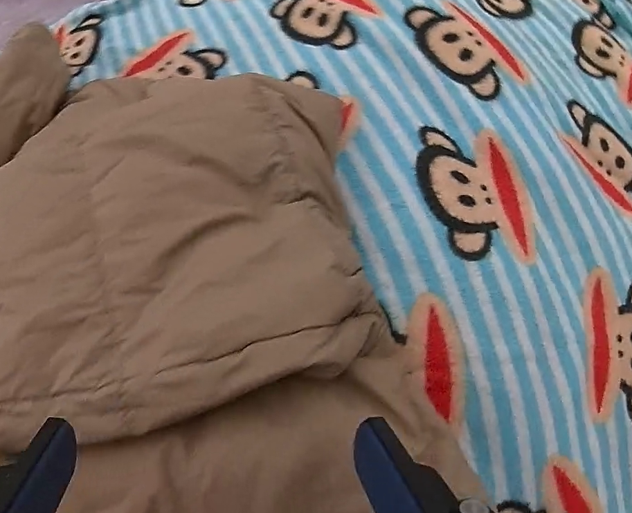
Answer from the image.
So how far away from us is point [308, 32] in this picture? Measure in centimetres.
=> 28.2 cm
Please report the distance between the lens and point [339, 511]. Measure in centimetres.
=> 14.0 cm
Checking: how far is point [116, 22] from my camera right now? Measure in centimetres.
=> 30.7 cm
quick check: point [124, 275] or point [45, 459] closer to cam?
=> point [45, 459]
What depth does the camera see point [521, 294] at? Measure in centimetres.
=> 20.1 cm
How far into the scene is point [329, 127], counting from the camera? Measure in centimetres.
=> 21.6 cm
